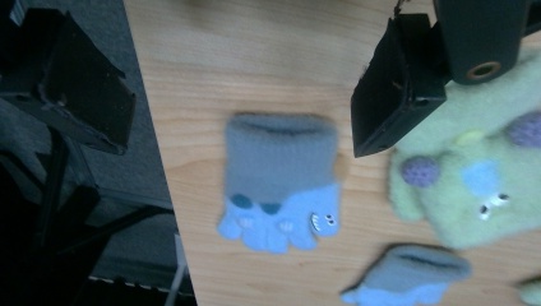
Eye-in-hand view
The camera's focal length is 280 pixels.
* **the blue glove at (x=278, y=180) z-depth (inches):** 6.2
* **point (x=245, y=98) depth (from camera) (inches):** 5.5
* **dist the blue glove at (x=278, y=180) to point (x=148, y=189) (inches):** 46.0
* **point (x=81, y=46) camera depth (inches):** 2.8
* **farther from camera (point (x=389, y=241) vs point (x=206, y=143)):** point (x=389, y=241)
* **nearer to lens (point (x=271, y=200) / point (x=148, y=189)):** point (x=271, y=200)
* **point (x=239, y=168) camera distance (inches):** 6.1
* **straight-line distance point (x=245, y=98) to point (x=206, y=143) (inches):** 1.6
